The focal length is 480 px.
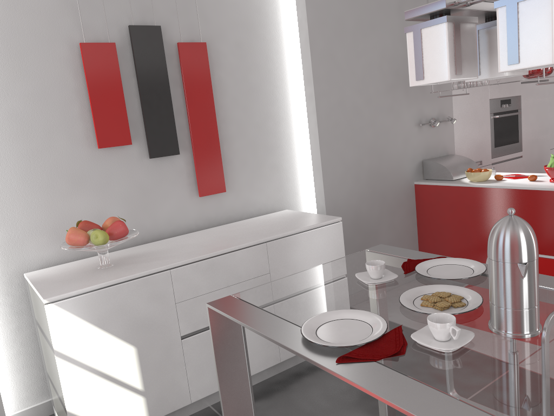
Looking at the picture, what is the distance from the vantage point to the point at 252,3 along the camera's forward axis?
3400mm

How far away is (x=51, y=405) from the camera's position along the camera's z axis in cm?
282

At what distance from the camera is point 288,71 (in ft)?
11.9

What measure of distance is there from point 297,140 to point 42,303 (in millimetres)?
2192

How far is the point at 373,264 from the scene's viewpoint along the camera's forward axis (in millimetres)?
1573

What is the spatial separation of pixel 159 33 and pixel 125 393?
6.85ft

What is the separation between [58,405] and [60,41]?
1.98m

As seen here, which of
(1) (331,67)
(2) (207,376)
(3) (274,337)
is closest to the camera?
(3) (274,337)

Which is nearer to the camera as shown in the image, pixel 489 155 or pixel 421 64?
pixel 421 64

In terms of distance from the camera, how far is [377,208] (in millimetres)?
3999

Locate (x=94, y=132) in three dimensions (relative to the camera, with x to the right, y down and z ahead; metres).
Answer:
(-1.08, -0.45, 2.86)

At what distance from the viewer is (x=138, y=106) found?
2994 millimetres

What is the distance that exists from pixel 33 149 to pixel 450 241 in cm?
320

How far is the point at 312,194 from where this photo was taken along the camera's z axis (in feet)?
12.7

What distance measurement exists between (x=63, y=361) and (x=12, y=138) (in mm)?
1244

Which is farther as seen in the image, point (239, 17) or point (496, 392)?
point (239, 17)

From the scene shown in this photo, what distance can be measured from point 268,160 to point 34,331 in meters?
1.89

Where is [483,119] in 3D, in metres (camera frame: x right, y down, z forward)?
(2.05, -0.88, 4.76)

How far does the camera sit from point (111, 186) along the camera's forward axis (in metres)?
2.94

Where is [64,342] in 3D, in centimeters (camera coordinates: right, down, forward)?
(-97, 62, 220)

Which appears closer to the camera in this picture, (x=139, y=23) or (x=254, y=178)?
(x=139, y=23)

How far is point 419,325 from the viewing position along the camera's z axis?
1192mm

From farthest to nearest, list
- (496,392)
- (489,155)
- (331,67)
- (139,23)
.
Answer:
(489,155) → (331,67) → (139,23) → (496,392)
